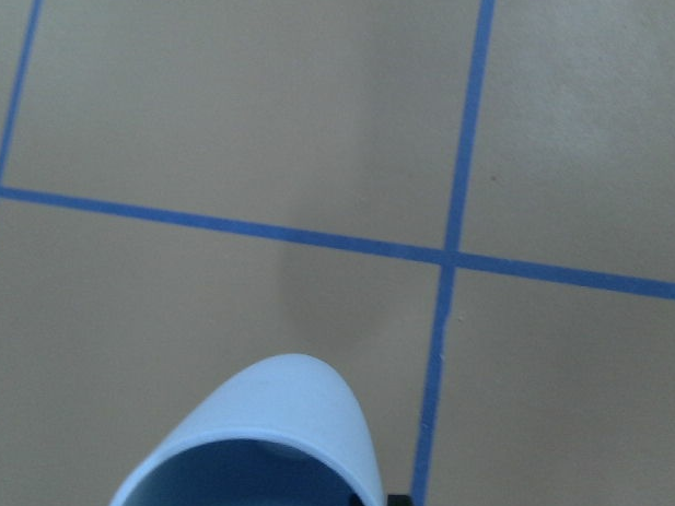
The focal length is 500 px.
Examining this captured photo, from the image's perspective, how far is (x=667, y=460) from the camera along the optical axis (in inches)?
11.12

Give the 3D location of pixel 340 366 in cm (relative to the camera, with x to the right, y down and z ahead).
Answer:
(0.2, 7.3, 32.4)

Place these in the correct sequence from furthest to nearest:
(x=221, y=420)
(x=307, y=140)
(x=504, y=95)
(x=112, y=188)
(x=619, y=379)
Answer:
(x=112, y=188) > (x=307, y=140) > (x=504, y=95) > (x=619, y=379) > (x=221, y=420)

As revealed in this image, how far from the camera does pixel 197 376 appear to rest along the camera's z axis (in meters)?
0.343

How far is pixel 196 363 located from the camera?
34.4 cm

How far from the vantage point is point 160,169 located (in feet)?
1.198

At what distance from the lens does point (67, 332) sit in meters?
0.366

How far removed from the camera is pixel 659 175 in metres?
0.299

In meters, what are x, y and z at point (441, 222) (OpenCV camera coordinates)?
(0.066, -0.020, 0.322)

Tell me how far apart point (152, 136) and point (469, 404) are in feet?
0.941

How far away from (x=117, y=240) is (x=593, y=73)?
1.114ft

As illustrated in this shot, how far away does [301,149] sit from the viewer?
345mm

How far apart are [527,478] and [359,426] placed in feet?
0.607

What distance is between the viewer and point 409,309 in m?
0.320

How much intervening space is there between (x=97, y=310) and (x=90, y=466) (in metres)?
0.108

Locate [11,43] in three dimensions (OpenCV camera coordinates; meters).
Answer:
(-0.263, -0.170, 0.403)

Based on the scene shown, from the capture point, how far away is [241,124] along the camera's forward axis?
1.169 ft

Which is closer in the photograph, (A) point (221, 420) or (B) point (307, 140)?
(A) point (221, 420)

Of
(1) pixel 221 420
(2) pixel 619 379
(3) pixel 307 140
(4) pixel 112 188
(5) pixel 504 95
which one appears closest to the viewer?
(1) pixel 221 420

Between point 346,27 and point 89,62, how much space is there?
0.202 metres

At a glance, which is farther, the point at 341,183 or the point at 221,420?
the point at 341,183

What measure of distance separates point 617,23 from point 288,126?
0.719 feet

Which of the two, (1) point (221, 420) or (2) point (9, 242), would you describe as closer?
(1) point (221, 420)
